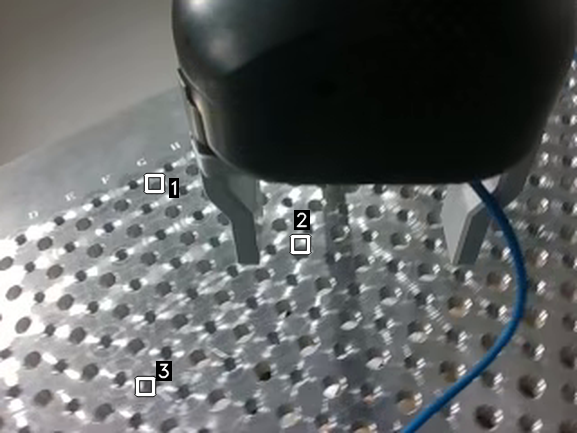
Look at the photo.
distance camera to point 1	29 centimetres
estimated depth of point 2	25 centimetres
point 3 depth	22 centimetres
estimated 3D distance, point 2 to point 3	9 centimetres
